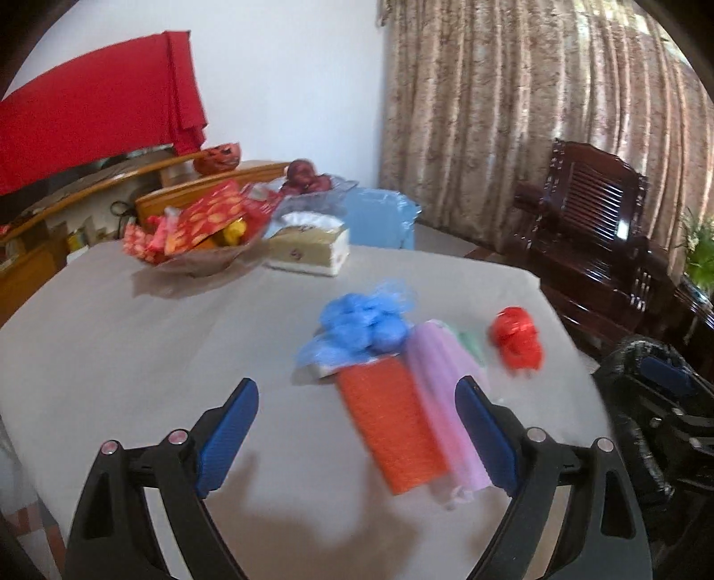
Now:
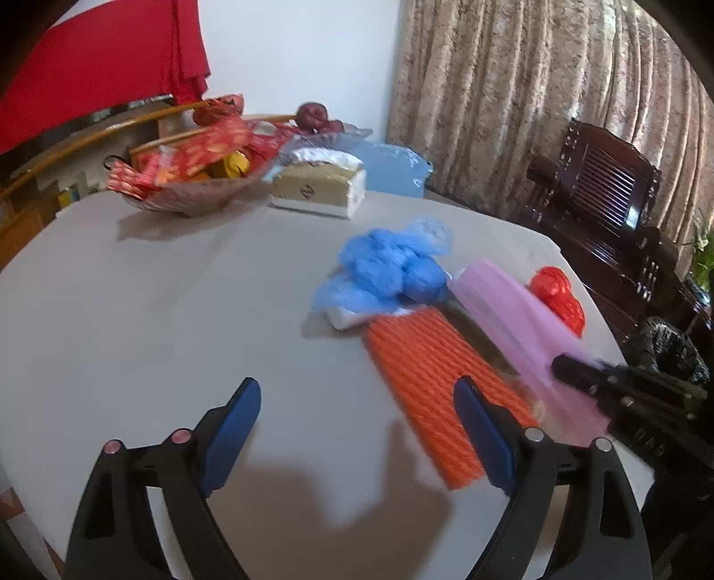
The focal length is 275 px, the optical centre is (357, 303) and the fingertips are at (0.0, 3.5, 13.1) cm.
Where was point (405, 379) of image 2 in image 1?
[371, 418]
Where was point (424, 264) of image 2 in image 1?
[388, 321]
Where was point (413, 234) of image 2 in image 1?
[380, 296]
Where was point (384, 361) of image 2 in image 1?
[355, 406]
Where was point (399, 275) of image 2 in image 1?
[366, 333]
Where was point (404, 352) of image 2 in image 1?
[372, 398]
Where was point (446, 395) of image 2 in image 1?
[406, 433]
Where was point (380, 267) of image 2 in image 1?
[350, 328]
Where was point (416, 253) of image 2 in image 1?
[382, 312]
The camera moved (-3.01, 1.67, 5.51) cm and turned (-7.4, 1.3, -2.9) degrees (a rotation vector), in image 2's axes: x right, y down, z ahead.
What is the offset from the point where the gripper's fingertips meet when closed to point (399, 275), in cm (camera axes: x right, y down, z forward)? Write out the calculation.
Match in image 1: (366, 333)
Lens distortion: small
With the camera's turn undone = (366, 333) rotated by (7.4, -1.3, 2.9) degrees = (359, 298)
Disparity in x = 359 - 399 = -40 px
Pixels from centre = 359 - 357 = 2 px
Depth = (focal length * move right - pixels from centre * move ahead) / disparity = (275 * (-3.01) - 2 * 5.51) / (-40) = (-827.75 - 11.02) / (-40) = -838.77 / (-40) = 21.0 cm
Right of the camera = (x - centre x) * depth / focal length = (399 - 357) * 21.0 / 275 = 3.2 cm
Down from the camera = (y - centre y) * depth / focal length = (275 - 303) * 21.0 / 275 = -2.1 cm
Offset = (right, down, depth) - fingertips = (3.2, -2.1, 21.0) - (0.0, 3.5, 13.1) = (3.2, -5.6, 7.9) cm
Between the fingers? no
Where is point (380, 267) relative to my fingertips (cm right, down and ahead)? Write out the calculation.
Match in image 1: (350, 328)
Lens distortion: small
With the camera's turn undone = (350, 328) rotated by (7.4, -1.3, 2.9) degrees = (343, 292)
Disparity in x = 343 - 380 = -37 px
Pixels from centre = 343 - 357 = -14 px
Depth = (focal length * move right - pixels from centre * move ahead) / disparity = (275 * (-3.01) - (-14) * 5.51) / (-37) = (-827.75 - (-77.14)) / (-37) = -750.61 / (-37) = 20.3 cm
Right of the camera = (x - centre x) * depth / focal length = (380 - 357) * 20.3 / 275 = 1.7 cm
Down from the camera = (y - centre y) * depth / focal length = (267 - 303) * 20.3 / 275 = -2.7 cm
Offset = (right, down, depth) - fingertips = (1.7, -2.7, 20.3) - (0.0, 3.5, 13.1) = (1.7, -6.2, 7.2) cm
Between the fingers? no
